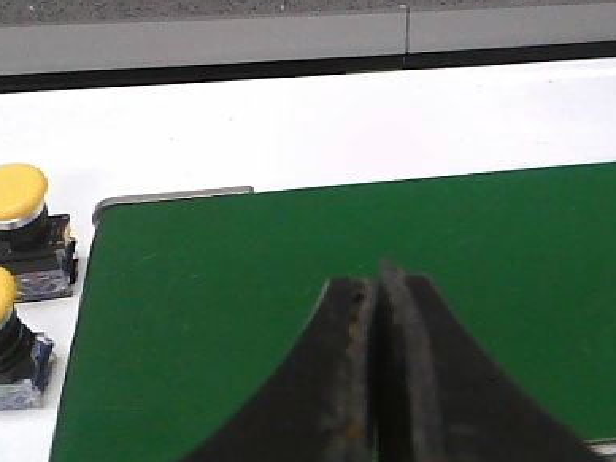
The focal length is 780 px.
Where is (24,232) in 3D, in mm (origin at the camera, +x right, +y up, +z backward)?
(-143, 0, -415)

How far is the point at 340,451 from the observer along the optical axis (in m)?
0.070

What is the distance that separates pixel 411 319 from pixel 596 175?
32.5cm

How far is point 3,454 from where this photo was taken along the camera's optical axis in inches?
15.41

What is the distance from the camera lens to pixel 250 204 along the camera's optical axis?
39.7 centimetres

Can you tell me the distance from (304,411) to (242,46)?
515mm

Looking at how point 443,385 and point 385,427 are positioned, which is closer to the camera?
point 443,385

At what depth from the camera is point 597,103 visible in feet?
1.757

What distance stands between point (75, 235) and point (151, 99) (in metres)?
0.133

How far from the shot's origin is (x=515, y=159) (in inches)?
19.88

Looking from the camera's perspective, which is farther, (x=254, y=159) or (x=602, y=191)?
(x=254, y=159)

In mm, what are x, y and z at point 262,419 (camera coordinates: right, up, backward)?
(-4, -18, -77)

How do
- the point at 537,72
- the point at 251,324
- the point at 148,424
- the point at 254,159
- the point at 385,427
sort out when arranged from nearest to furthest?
the point at 385,427, the point at 148,424, the point at 251,324, the point at 254,159, the point at 537,72

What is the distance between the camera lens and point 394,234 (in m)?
0.377

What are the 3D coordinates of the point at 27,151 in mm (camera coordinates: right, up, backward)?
(-187, 54, -539)

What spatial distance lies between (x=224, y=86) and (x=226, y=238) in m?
0.223

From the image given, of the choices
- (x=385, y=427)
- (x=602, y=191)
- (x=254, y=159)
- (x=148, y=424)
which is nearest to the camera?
(x=385, y=427)

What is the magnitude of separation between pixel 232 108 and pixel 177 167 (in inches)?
2.66

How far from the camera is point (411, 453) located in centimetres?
8.3

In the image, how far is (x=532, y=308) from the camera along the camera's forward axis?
342 millimetres

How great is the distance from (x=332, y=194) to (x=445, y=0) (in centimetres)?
21.5

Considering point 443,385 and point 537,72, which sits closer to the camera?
point 443,385

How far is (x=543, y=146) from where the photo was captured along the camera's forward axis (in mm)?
511
